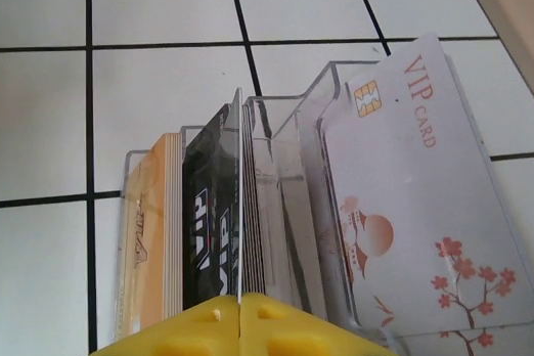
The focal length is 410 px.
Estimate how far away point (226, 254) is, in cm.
13.1
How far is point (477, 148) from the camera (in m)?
0.109
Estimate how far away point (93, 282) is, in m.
0.186
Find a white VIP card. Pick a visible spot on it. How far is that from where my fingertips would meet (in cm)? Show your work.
Where the fingertips would meet: at (239, 319), depth ≈ 9.3 cm
White VIP card: at (432, 257), depth ≈ 10.9 cm
Forward = object depth - fingertip depth = 10.9 - 9.3 = 1.6 cm
Right of the fingertips ≈ 5.3 cm
Down from the fingertips ≈ -1.1 cm
Total distance = √(forward² + right² + down²) = √(1.6² + 5.3² + (-1.1)²) = 5.6 cm
